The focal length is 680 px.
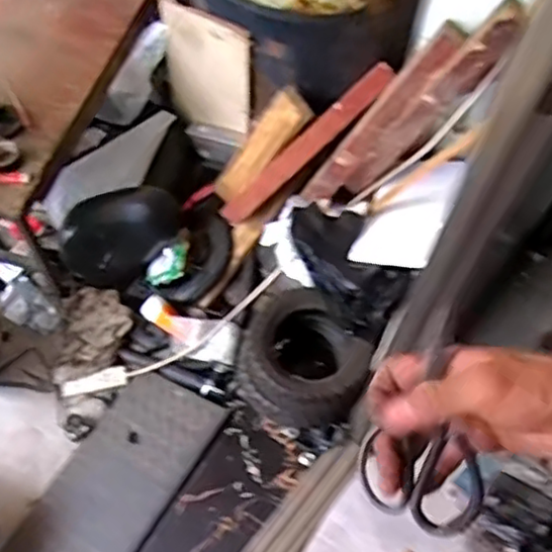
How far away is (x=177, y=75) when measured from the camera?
5.545 feet

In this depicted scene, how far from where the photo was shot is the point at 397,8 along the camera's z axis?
1422 mm

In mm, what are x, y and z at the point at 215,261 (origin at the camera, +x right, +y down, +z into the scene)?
(-141, -34, 1596)

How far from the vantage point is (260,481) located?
54.46 inches

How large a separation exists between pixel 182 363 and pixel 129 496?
1.050 ft

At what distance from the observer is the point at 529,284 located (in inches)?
63.24

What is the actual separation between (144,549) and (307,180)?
84.1cm

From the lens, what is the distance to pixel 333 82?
5.047ft

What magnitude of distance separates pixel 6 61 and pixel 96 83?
0.206m

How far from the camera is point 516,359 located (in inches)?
16.65

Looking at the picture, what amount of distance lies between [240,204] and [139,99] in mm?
419

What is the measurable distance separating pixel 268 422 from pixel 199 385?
186 millimetres

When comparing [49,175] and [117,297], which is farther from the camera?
[117,297]

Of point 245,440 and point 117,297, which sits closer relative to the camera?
point 245,440

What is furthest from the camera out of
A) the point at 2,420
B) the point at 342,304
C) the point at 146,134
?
the point at 146,134

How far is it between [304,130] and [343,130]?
0.316ft

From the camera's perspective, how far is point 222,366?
59.42 inches

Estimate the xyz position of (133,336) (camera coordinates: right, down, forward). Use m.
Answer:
(-0.328, 0.139, 1.563)

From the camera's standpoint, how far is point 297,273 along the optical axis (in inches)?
57.50

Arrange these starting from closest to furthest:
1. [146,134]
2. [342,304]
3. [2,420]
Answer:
[342,304] → [2,420] → [146,134]

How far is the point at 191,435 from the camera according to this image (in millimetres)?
1416

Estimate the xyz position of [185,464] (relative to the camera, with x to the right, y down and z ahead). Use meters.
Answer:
(-0.186, 0.388, 1.388)

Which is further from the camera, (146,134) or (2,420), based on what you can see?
(146,134)
